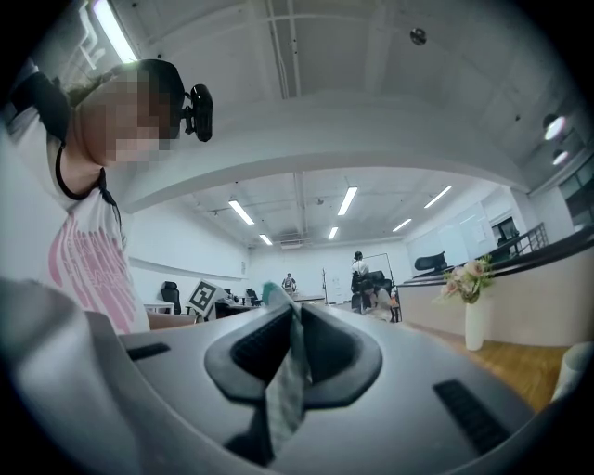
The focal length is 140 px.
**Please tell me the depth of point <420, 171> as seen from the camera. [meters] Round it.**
approx. 2.82 m

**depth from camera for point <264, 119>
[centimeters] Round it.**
approx. 139 cm

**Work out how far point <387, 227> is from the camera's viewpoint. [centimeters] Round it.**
approx. 538 cm

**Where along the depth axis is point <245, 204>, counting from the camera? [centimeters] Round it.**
approx. 382 cm

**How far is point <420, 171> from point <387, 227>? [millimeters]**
approx. 2981 mm

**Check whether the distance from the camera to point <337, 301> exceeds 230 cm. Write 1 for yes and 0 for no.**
1

